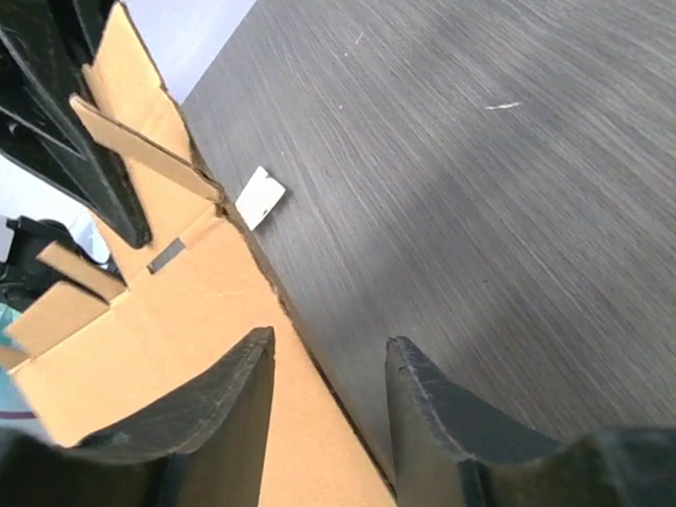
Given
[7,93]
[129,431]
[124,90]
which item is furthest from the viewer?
[7,93]

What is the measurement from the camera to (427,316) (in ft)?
1.03

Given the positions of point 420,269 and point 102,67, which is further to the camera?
point 420,269

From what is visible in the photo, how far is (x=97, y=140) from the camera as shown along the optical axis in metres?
0.18

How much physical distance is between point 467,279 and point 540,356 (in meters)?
0.06

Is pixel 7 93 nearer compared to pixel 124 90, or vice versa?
pixel 124 90

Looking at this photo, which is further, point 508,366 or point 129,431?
point 508,366

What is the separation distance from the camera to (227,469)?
0.09 metres

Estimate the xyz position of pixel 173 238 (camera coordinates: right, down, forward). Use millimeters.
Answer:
(-60, -5, 194)

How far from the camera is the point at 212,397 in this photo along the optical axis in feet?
0.30

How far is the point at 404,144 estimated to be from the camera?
1.237ft

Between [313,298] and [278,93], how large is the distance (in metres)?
0.24

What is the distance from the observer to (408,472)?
0.10 metres

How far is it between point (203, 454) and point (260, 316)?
0.12m

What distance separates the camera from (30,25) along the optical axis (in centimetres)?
17.0

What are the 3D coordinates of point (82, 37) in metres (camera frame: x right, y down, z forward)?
(-0.087, -0.073, 0.183)

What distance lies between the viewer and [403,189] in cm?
36.3

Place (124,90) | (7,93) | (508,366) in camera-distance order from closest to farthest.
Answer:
(124,90), (7,93), (508,366)

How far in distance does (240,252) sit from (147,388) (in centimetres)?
9.0

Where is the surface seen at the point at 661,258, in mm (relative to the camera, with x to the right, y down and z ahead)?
(143, 2, 234)

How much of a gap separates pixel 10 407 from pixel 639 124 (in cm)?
87.4

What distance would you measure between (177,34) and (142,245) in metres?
0.61

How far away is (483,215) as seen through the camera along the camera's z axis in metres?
0.31
